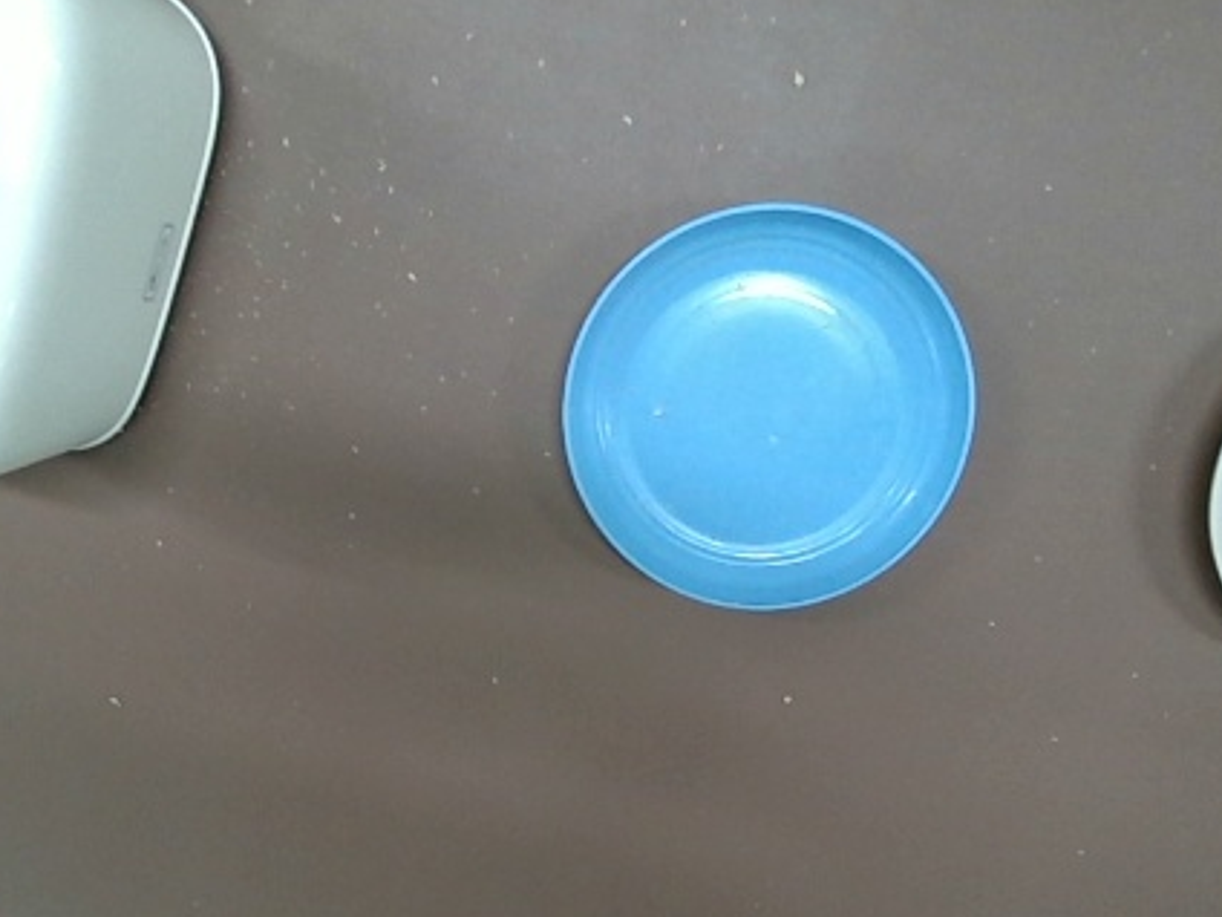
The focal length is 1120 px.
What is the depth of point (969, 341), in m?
0.552
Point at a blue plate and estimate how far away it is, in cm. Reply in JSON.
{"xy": [768, 382], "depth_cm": 55.6}
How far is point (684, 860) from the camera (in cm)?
64.7
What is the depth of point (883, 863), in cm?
63.9
